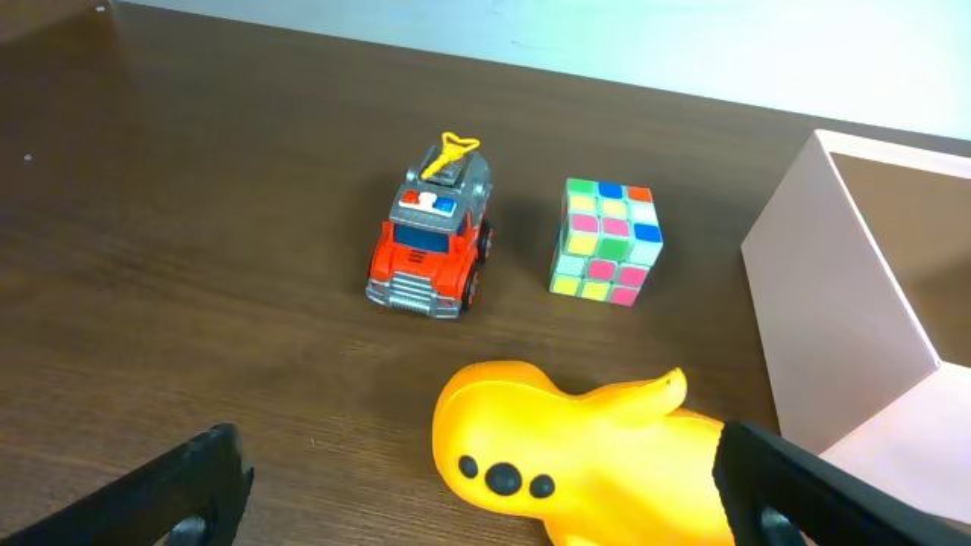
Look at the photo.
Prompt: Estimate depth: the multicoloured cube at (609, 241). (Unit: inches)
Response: 11.5 inches

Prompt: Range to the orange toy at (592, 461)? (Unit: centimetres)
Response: 18.7 centimetres

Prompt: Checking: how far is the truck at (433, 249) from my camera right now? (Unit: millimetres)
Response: 275 millimetres

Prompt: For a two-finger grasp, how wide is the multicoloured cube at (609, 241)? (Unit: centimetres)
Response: 6.0 centimetres

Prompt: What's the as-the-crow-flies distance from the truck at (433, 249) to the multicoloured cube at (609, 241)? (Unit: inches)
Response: 4.1 inches

